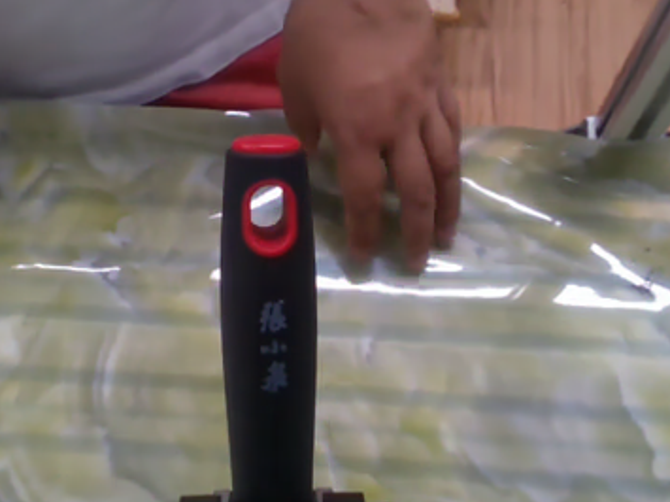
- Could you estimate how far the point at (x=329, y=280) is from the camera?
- About 53 centimetres.
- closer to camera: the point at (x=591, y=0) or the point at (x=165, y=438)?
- The point at (x=165, y=438).
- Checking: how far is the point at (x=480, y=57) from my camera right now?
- About 168 centimetres.
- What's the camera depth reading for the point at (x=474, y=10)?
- About 172 centimetres.
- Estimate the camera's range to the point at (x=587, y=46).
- About 169 centimetres.
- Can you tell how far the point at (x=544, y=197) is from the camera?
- About 54 centimetres.
